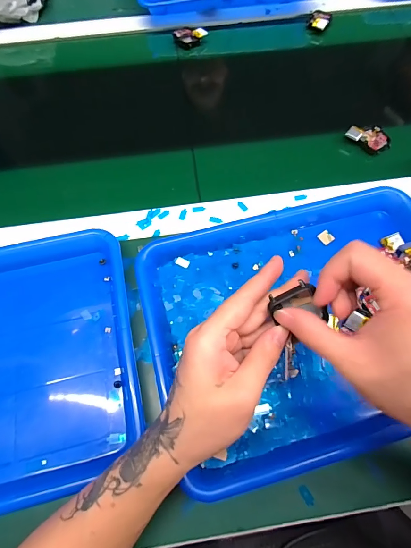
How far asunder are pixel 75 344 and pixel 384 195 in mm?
390

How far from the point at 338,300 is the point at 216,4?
0.60m

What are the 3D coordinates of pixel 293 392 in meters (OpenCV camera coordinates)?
(0.087, 0.117, 0.314)

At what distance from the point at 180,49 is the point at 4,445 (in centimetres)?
61.7

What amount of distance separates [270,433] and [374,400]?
0.14 metres

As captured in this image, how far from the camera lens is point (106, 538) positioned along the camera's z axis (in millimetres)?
217

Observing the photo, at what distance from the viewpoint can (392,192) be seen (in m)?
0.37

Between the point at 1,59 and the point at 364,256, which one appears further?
the point at 1,59

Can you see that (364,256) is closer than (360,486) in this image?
Yes

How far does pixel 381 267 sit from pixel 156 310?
0.22 meters

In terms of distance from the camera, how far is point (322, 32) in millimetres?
546

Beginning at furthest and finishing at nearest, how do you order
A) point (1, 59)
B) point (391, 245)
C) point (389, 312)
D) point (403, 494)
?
point (1, 59) > point (391, 245) > point (403, 494) > point (389, 312)

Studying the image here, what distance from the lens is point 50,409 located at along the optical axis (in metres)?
0.31

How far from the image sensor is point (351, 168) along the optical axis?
460 millimetres

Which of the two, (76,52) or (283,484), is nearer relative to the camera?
(283,484)

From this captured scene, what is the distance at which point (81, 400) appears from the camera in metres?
0.32

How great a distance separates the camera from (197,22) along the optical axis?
22.29 inches

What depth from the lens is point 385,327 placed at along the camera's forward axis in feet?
0.60

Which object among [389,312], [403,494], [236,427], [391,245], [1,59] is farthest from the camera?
[1,59]

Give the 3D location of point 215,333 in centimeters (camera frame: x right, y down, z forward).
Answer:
(0.7, 3.9, 20.9)

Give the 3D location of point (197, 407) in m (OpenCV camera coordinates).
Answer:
(-0.005, 0.085, 0.206)

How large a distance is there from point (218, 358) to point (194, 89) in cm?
104.4

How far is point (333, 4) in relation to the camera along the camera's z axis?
22.19 inches
